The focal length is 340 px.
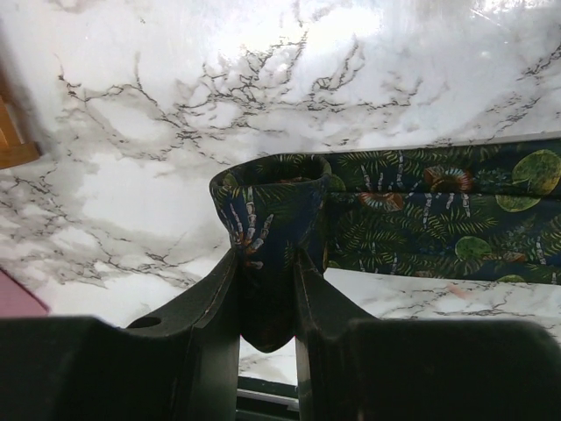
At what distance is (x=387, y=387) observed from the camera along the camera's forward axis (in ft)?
0.099

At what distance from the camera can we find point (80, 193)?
0.231 meters

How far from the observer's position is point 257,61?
0.166 m

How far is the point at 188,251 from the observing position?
22.5cm

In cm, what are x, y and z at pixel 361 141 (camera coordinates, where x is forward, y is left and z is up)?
(16.7, -3.8, 3.6)

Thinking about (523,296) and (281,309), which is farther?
(523,296)

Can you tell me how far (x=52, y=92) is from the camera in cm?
20.5

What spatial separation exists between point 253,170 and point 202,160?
0.171 feet

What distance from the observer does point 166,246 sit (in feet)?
0.751

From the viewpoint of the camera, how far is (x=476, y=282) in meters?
0.180

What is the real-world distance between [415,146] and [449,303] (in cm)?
9.1

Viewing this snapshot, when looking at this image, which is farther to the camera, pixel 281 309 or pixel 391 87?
pixel 391 87

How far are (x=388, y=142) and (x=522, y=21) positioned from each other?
6.7 centimetres

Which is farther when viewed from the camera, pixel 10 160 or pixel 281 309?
pixel 10 160

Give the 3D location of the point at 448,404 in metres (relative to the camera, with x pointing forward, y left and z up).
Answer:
(0.029, -0.014, -0.016)

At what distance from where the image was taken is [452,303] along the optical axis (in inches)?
7.41

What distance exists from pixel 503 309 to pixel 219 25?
206 millimetres
